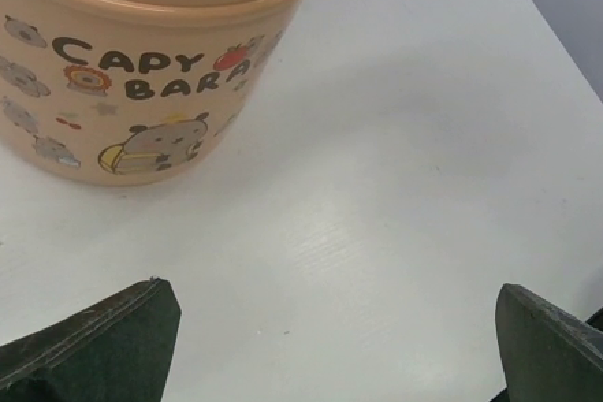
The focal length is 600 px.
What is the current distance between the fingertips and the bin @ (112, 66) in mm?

217 mm

